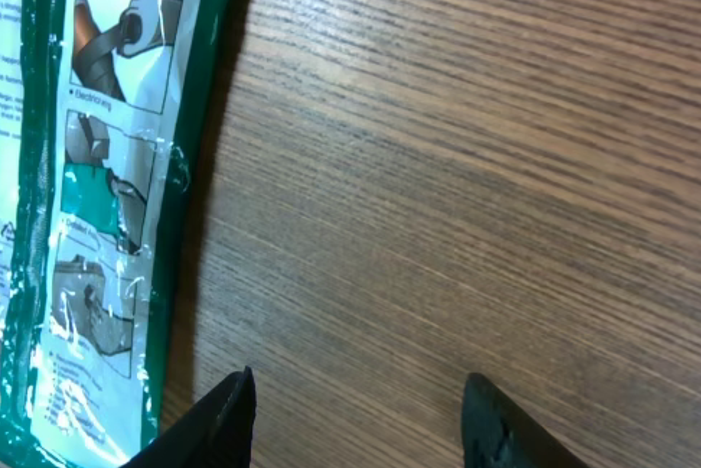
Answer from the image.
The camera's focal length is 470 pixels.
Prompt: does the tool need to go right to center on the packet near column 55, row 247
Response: no

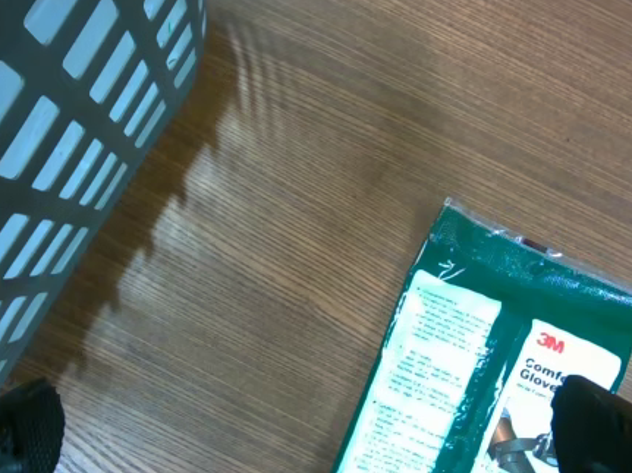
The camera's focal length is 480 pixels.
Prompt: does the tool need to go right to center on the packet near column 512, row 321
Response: yes

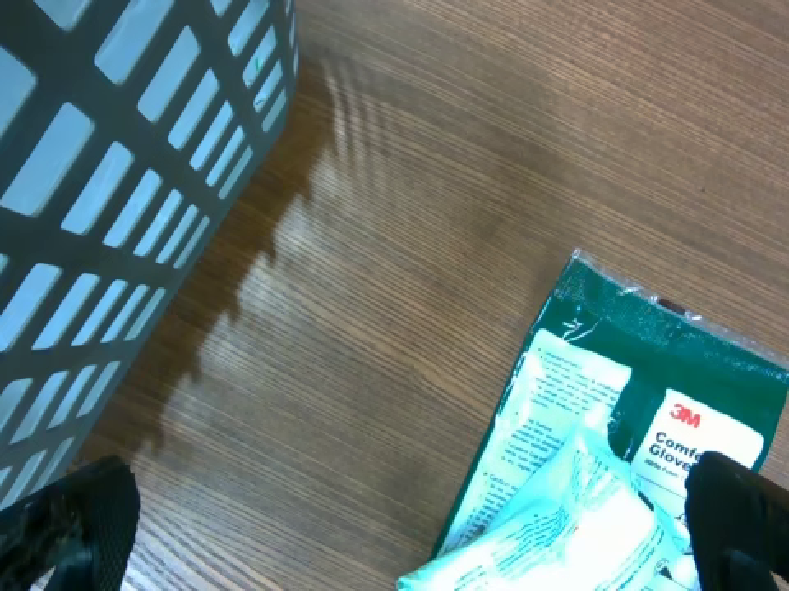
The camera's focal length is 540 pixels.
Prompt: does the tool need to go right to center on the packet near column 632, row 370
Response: yes

